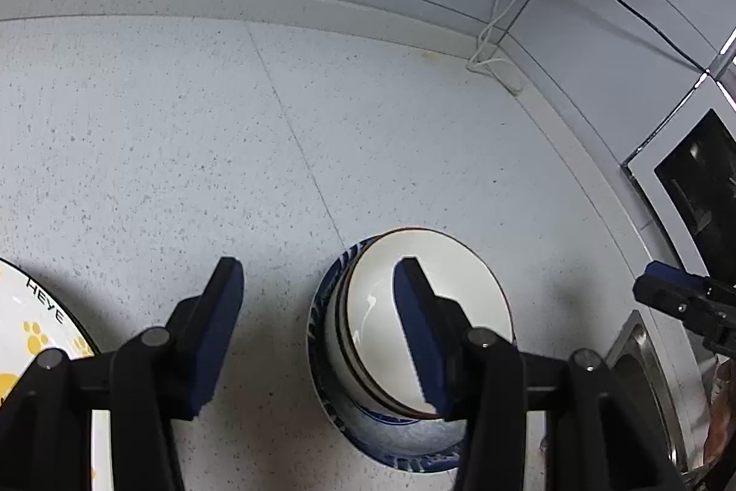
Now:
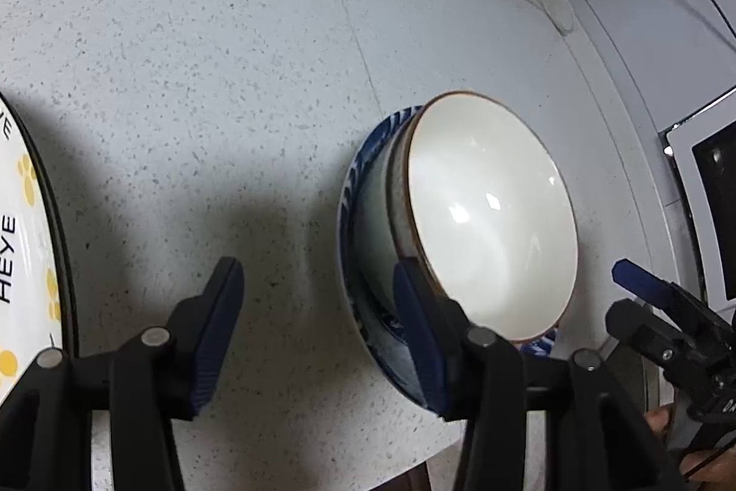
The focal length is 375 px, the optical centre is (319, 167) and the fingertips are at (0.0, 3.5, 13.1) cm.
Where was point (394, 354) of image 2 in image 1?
[375, 432]
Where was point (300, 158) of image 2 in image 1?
[277, 294]
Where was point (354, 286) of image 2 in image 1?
[331, 390]
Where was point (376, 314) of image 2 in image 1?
[354, 404]
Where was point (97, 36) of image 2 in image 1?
[98, 211]
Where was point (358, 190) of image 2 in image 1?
[322, 320]
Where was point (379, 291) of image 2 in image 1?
[349, 392]
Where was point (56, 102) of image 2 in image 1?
[78, 273]
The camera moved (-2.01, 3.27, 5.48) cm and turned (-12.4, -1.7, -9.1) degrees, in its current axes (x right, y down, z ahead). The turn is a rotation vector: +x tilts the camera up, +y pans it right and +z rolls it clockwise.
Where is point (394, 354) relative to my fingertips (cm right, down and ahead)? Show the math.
Match in image 1: (375, 432)
Lens distortion: too large to triangulate
Depth by eye ≈ 13.3 cm
Right of the camera ≈ 3.0 cm
Down from the camera ≈ 7.4 cm
From the fingertips = (right, down, depth) - fingertips = (3.0, 7.4, 13.3) - (0.0, 3.5, 13.1) = (3.0, 3.9, 0.2) cm
If I closed now, would that point be between the fingertips? no
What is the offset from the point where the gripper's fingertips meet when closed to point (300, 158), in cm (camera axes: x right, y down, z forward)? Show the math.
Match in image 1: (277, 294)
Lens distortion: too large to triangulate
Depth by eye ≈ 20.9 cm
Right of the camera = (x - centre x) × depth / focal length = (300 - 319) × 20.9 / 375 = -1.1 cm
Down from the camera = (y - centre y) × depth / focal length = (158 - 167) × 20.9 / 375 = -0.5 cm
From the fingertips = (right, down, depth) - fingertips = (-1.1, -0.5, 20.9) - (0.0, 3.5, 13.1) = (-1.1, -4.0, 7.8) cm
If I closed now, would that point be between the fingertips? no
